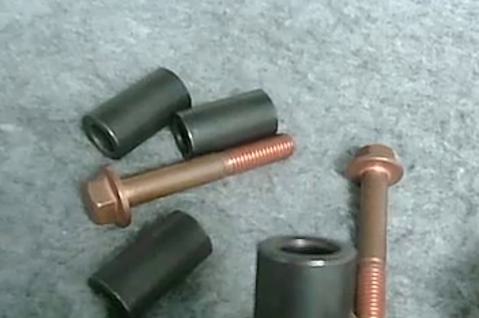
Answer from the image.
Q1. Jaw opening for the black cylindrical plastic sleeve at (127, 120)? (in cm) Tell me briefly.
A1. It's about 1.6 cm across.

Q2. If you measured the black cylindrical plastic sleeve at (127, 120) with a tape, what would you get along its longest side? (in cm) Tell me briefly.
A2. Roughly 3.6 cm at its longest.

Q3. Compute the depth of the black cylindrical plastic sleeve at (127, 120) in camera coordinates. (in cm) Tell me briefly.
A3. Looks like 19.7 cm.

